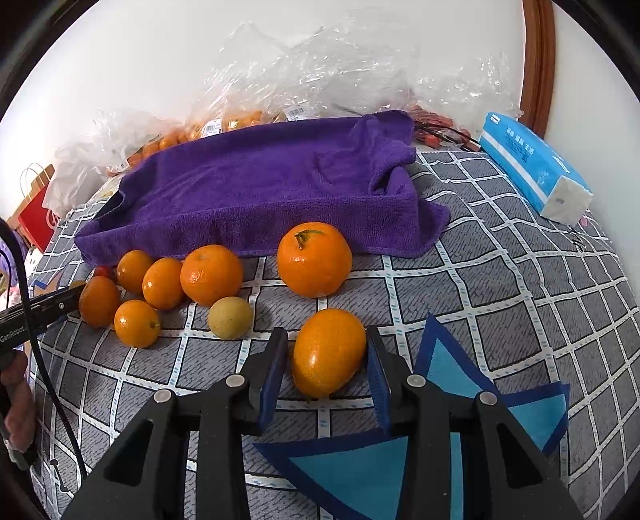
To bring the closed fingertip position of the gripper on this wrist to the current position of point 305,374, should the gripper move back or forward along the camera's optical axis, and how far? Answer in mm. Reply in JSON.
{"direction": "back", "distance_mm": 33}

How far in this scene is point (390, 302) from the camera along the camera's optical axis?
13.7 centimetres

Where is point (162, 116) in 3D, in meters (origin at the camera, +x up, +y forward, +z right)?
(0.361, 0.389, -0.374)

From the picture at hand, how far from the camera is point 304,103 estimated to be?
0.301m

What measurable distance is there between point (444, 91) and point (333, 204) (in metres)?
0.360

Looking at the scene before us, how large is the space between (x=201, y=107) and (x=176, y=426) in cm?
49.4

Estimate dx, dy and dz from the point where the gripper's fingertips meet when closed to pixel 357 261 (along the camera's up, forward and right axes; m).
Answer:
(0.044, 0.029, 0.020)

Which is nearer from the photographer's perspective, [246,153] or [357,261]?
[357,261]

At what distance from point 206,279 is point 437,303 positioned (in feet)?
0.435

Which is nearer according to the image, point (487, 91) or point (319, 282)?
point (319, 282)

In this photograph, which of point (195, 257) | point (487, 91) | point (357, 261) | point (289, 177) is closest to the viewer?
point (195, 257)

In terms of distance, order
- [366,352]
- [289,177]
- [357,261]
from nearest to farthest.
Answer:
[366,352]
[357,261]
[289,177]

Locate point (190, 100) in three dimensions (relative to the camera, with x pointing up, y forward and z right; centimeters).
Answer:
(36.9, 37.2, -28.7)

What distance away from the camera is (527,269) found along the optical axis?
0.434 feet

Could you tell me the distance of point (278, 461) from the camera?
0.266 ft

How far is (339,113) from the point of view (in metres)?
0.310

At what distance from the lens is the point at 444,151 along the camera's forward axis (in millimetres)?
255

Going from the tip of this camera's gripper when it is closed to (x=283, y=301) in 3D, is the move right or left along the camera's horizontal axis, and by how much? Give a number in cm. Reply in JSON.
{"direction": "left", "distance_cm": 2.5}

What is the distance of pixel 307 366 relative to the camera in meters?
0.096

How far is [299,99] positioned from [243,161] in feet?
0.447

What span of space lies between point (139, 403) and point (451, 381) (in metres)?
0.169

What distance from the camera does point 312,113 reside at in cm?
30.9

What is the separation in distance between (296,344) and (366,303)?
0.051m

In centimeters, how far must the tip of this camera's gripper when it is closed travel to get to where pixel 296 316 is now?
2.2

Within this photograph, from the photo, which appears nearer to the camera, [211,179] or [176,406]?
[176,406]

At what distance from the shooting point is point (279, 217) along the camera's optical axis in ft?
0.490

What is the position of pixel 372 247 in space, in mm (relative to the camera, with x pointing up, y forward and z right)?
(16, 158, 31)
